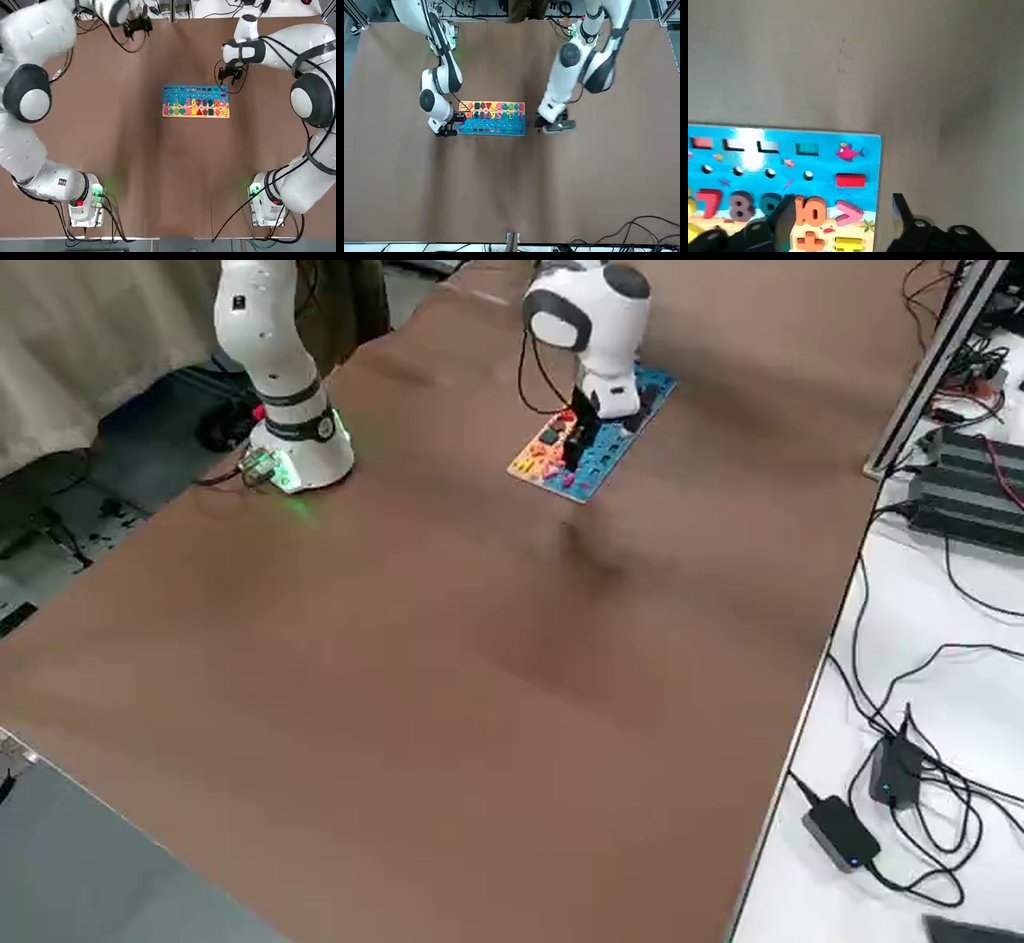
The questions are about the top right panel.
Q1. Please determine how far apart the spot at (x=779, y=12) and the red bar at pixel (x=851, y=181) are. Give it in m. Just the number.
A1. 0.185

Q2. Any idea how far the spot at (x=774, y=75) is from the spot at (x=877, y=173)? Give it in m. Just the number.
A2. 0.151

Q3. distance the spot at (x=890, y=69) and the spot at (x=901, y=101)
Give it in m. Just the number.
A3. 0.034

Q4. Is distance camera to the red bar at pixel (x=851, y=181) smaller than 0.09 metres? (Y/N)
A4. N.

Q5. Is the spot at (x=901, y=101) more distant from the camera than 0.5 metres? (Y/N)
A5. N.

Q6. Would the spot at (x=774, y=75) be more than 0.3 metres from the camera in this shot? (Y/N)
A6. N.

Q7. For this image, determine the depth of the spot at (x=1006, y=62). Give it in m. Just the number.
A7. 0.195

